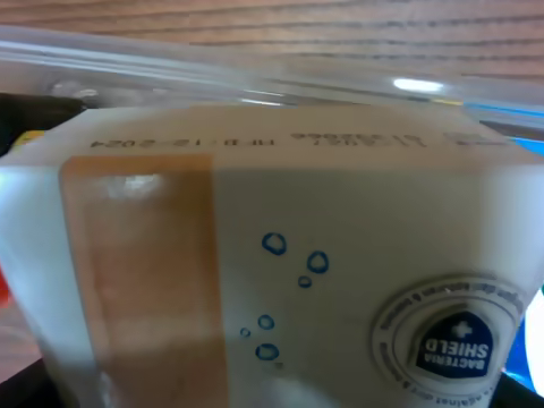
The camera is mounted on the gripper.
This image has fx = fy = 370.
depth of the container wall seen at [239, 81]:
19.0 cm.
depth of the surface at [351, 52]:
17.9 cm.
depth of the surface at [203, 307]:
5.4 cm.
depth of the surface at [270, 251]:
4.9 cm.
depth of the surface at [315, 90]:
18.6 cm.
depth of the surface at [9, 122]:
14.3 cm.
